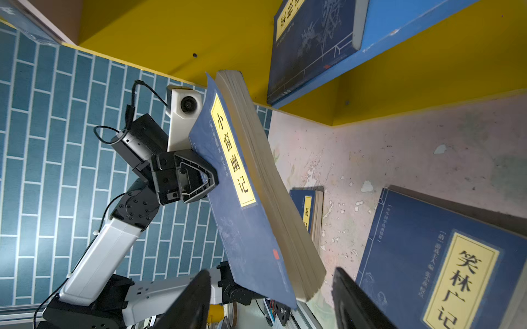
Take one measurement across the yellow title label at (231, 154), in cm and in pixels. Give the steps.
True size ≈ 9.1 cm
Endpoints: (214, 101), (248, 204)
Apparent size = √((248 - 214)² + (204 - 101)²) = 108 px
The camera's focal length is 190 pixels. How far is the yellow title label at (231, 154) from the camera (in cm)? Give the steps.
Distance from the camera = focal length · true size / apparent size = 190 · 9.1 / 108 = 16.0 cm
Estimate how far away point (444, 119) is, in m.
0.209
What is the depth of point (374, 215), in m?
0.269
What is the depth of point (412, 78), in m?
0.239
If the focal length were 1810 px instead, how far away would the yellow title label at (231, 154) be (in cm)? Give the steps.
Distance from the camera = focal length · true size / apparent size = 1810 · 9.1 / 108 = 152.5 cm
